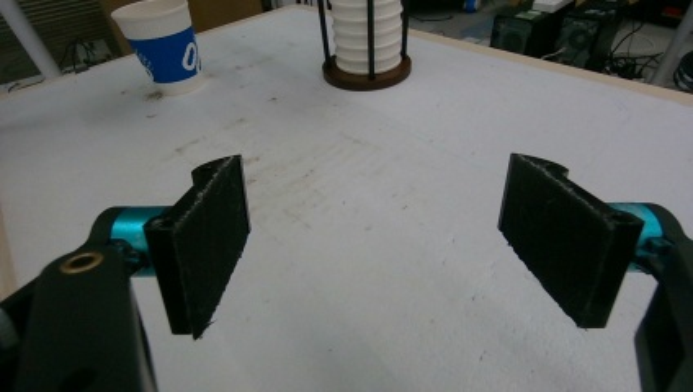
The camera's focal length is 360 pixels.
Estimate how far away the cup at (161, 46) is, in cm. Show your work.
Physical size ~ 6.7 cm
Edge pixels: (135, 53), (195, 39)
Apparent size = sqrt((195 - 135)**2 + (53 - 39)**2) = 62 px
Distance from the camera = focal length * physical size / apparent size = 360 * 6.7 / 62 = 38.9 cm
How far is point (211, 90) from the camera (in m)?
0.43
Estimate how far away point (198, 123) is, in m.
0.37
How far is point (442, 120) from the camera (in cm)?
33.8
